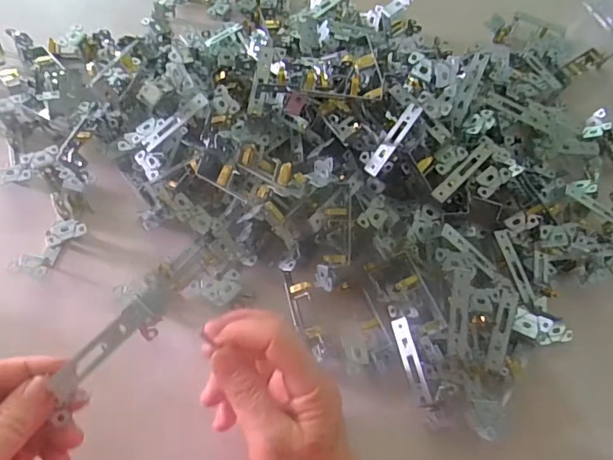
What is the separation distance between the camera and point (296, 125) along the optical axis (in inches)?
17.68

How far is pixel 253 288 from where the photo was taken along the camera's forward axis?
0.412m

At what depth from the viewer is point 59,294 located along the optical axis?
0.395m

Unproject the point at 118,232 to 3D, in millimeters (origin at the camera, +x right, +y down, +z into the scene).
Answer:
(-173, 2, 434)

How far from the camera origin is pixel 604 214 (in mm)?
463

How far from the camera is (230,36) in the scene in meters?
0.530

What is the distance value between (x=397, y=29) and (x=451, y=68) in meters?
0.094

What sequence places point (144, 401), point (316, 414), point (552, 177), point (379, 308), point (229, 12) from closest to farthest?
point (316, 414), point (144, 401), point (379, 308), point (552, 177), point (229, 12)

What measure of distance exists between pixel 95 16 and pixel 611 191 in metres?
0.632

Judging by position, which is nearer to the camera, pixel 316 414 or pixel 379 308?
pixel 316 414

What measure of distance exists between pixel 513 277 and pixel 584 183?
0.148 meters

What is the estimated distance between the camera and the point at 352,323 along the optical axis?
0.393m

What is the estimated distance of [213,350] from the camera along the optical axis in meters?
0.293

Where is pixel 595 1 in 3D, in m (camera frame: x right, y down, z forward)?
(0.387, -0.306, 0.633)

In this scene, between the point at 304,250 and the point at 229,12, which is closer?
the point at 304,250

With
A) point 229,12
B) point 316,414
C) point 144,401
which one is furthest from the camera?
point 229,12

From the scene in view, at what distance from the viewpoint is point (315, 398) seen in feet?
0.956

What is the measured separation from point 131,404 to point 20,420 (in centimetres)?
10.2

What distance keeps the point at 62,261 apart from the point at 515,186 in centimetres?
42.6

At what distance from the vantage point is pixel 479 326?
0.388 metres

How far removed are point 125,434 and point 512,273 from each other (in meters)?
0.343

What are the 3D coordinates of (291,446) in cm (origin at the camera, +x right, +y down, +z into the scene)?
(-0.9, 12.6, 27.6)

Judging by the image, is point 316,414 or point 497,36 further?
point 497,36
